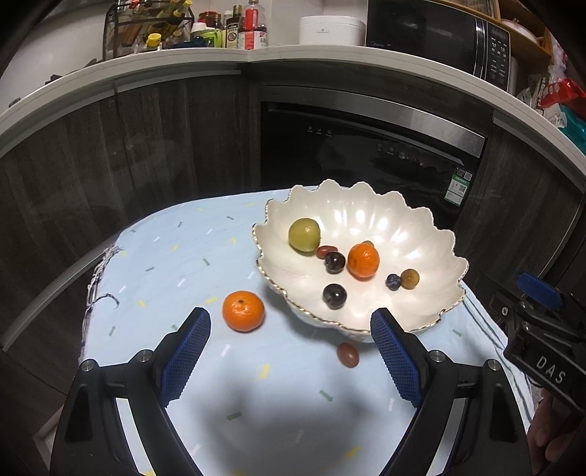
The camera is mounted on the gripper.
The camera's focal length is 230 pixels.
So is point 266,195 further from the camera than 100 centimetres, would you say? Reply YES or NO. NO
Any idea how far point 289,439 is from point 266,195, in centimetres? 42.5 centimetres
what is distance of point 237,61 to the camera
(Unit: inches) 17.2 inches
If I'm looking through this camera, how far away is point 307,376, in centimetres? 20.0 centimetres
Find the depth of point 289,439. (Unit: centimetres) 15.0 centimetres
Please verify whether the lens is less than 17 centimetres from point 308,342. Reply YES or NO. NO
